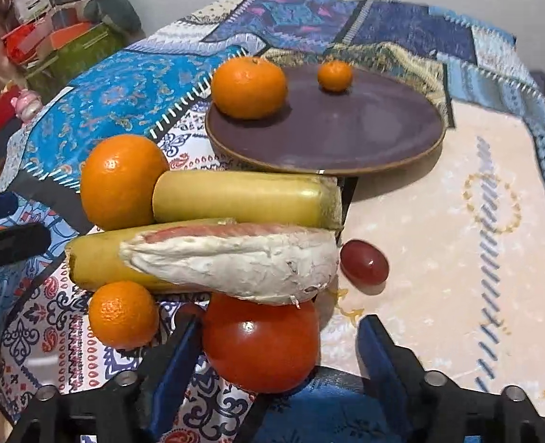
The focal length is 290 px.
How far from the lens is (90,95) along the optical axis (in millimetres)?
293

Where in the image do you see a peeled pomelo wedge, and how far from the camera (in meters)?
(234, 264), 0.083 meters

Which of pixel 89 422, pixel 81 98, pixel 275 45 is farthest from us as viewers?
pixel 275 45

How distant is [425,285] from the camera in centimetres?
14.1

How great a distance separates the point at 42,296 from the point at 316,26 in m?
0.499

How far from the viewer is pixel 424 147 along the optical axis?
17.5 centimetres

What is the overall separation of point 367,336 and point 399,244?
7.4cm

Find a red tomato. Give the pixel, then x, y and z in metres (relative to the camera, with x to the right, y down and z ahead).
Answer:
(260, 347), at (-0.004, 0.043, 0.096)

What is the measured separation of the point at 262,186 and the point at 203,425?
12.2 centimetres

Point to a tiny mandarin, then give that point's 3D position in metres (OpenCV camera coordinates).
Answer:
(334, 75), at (0.058, -0.141, 0.255)

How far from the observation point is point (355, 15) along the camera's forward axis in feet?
1.372

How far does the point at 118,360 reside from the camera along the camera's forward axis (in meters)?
0.127

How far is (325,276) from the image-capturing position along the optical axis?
0.098 metres

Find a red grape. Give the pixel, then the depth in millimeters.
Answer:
(363,263), 137 millimeters

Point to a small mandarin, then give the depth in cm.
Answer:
(123, 313), 11.8 cm

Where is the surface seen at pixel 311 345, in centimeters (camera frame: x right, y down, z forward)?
(1.4, 4.6, 10.3)

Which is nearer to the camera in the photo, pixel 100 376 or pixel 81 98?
pixel 100 376

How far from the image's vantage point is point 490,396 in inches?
2.23

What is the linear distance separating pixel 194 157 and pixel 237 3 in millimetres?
422

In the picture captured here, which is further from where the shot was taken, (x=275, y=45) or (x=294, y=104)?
(x=275, y=45)

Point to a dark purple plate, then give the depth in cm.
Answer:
(348, 133), 21.7 cm

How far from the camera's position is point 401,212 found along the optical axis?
17.0 centimetres

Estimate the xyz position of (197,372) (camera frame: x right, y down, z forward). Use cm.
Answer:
(-3.6, 6.9, 12.2)
